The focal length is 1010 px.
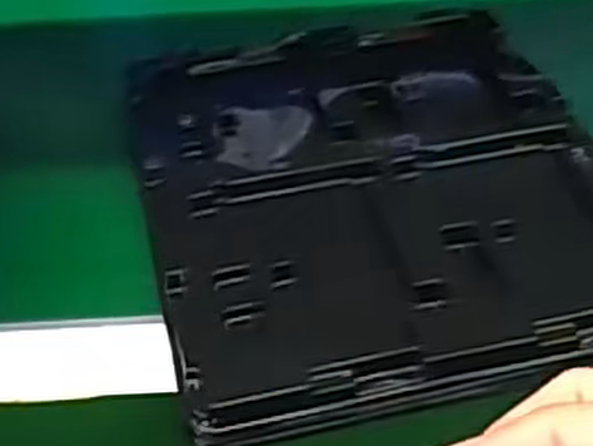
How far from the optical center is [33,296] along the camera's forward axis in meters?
0.530

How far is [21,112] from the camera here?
0.586m

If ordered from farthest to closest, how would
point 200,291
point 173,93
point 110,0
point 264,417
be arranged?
point 110,0 → point 173,93 → point 200,291 → point 264,417

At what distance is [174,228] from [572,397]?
0.820 ft

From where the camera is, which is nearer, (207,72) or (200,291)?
(200,291)

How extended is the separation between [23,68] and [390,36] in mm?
216

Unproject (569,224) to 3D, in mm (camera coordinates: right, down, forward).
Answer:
(120, 1, 441)

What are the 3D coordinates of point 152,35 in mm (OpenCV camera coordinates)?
(-88, -113, 614)

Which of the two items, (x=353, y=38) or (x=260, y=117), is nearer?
(x=260, y=117)

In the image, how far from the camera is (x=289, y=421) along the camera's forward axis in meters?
0.370

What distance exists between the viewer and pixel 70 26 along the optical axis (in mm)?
604

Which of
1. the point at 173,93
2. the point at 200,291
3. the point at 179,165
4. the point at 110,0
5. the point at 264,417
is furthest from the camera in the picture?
the point at 110,0

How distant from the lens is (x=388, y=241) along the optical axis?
1.440 feet

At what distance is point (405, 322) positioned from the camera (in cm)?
39.8

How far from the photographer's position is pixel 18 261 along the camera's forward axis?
543 mm

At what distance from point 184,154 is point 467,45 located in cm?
17.9

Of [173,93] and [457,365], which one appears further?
[173,93]

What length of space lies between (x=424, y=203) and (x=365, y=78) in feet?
0.397

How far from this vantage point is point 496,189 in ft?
1.515

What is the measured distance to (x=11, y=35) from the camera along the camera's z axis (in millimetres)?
593

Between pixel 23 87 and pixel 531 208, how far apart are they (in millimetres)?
307

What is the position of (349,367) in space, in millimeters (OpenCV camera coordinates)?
(20, 54, 377)

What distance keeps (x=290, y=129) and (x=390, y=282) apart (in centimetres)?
13.0
